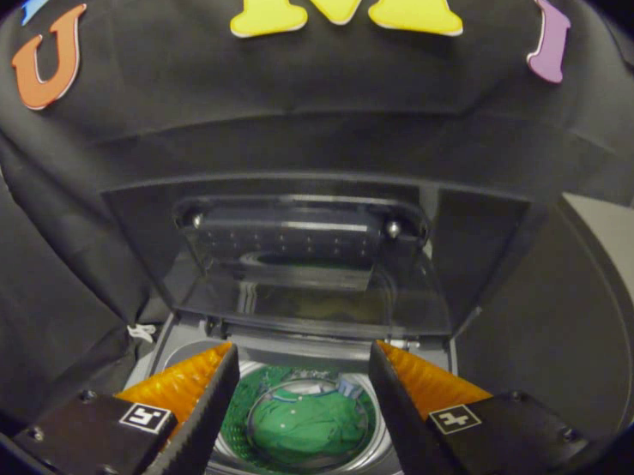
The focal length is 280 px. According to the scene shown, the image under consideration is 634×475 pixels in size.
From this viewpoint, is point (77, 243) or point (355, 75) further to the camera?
point (77, 243)

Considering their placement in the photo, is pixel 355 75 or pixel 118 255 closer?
pixel 355 75

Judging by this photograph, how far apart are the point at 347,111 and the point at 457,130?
0.223 meters

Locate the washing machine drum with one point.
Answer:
(268, 459)

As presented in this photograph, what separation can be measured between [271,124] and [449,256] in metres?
0.395

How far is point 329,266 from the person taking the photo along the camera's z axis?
22.0 cm

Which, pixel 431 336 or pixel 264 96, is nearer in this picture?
pixel 431 336

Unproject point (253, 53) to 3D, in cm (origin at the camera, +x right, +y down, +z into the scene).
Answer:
(-9.9, -34.0, 33.8)

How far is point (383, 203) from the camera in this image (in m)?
0.177

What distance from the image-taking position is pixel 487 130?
444 mm

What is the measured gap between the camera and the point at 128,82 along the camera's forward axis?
34.3 centimetres

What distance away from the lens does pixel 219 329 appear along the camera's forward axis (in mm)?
298

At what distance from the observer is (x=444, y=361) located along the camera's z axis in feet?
0.824

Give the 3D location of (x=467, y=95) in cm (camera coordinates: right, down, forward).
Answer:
(28.3, -30.3, 38.8)

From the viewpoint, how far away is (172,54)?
0.318 m

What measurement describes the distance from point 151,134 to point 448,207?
54.1 centimetres

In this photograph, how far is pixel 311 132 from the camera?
46.2 centimetres

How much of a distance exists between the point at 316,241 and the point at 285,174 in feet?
0.191
